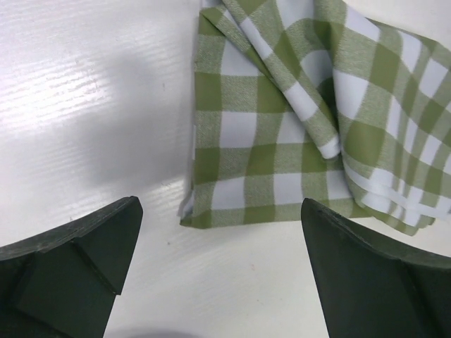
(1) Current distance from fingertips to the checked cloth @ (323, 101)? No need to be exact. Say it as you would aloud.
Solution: Eleven centimetres
